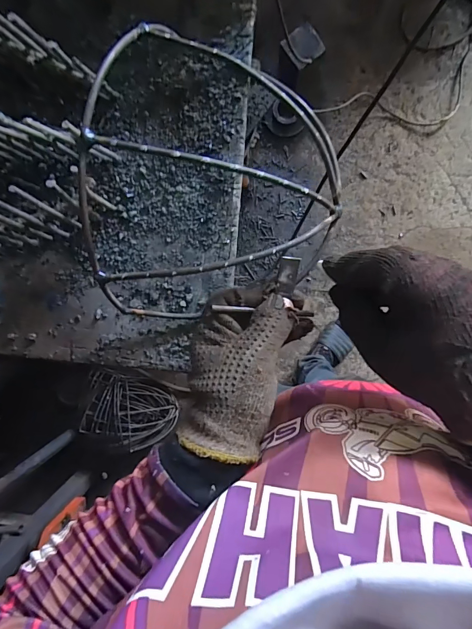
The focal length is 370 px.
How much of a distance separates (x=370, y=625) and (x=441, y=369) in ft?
0.473

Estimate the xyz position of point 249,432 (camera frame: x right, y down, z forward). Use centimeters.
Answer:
(1.0, 8.5, 26.8)

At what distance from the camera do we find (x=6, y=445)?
4.477ft

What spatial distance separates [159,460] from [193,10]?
0.406 metres

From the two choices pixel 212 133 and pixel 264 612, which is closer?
pixel 264 612

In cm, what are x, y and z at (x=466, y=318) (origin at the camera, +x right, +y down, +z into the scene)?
(14.0, 0.3, 22.6)

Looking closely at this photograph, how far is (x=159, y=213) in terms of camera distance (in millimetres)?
360

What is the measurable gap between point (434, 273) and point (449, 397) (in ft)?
0.268

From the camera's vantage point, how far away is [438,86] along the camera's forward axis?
1.169 meters

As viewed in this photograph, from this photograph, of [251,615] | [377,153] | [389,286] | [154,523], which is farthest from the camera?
[377,153]

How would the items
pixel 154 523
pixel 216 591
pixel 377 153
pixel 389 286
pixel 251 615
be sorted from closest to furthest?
pixel 251 615 → pixel 216 591 → pixel 389 286 → pixel 154 523 → pixel 377 153

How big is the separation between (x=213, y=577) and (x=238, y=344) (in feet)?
0.462

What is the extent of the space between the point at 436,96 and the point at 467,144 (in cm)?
17.8

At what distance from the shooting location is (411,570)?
14.5 cm

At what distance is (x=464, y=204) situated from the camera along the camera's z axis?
3.857 ft

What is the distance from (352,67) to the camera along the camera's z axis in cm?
116.6

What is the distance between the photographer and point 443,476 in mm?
250

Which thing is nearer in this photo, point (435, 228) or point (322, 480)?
point (322, 480)

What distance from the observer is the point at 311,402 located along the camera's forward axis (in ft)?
1.053

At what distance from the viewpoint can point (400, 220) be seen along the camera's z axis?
1202 millimetres

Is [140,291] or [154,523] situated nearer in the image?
[154,523]

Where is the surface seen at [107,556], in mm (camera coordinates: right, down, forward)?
(-92, 173, 267)

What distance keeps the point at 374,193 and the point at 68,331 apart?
3.606ft
